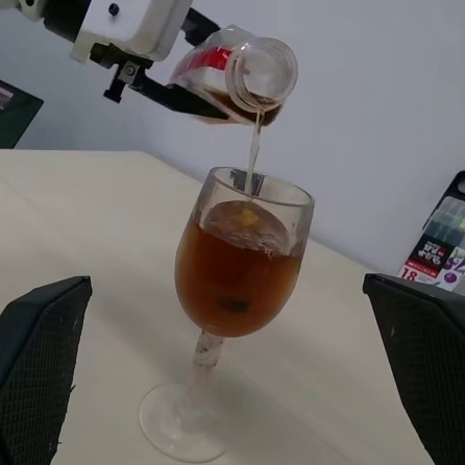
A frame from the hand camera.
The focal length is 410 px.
Q1. How wide is the bottle at (242, 72) where the fingers would close on it?
A1. 2.2 in

Q2. How far off is the bottle at (242, 72) from the drink at (238, 273)?
A2. 4.2 in

